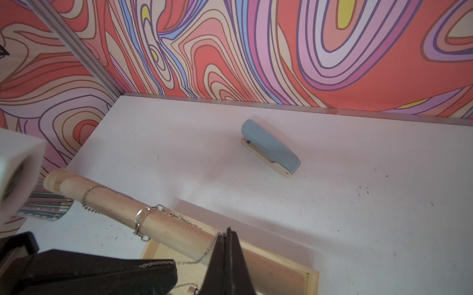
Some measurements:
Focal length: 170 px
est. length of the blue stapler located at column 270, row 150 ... 14.7 cm
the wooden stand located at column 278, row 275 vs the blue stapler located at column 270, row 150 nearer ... The wooden stand
